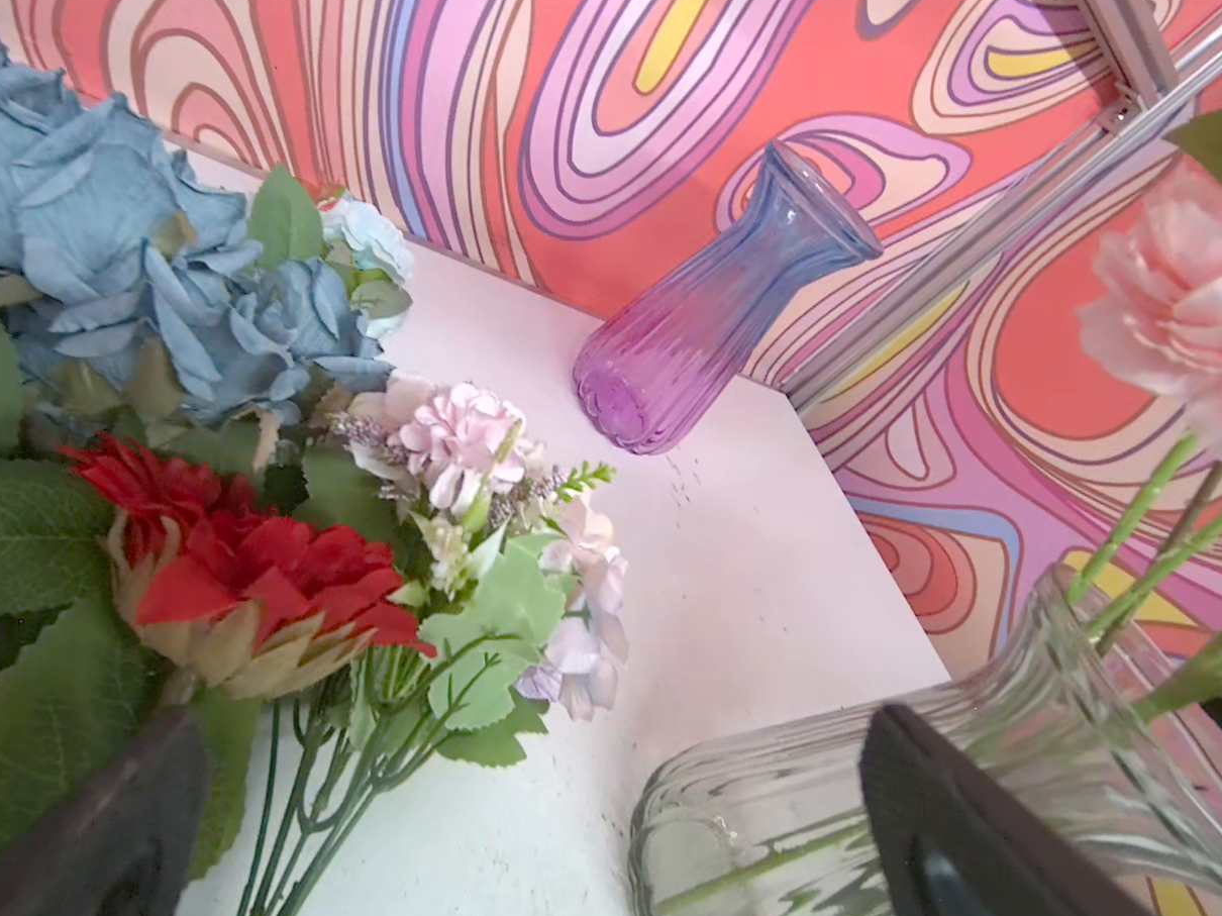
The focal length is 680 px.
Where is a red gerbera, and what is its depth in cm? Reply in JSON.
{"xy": [250, 576], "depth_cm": 14.9}
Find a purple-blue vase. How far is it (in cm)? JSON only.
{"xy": [712, 333], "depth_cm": 47.4}
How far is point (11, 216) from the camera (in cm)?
17.7
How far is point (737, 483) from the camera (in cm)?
61.3
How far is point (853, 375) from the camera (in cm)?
84.4
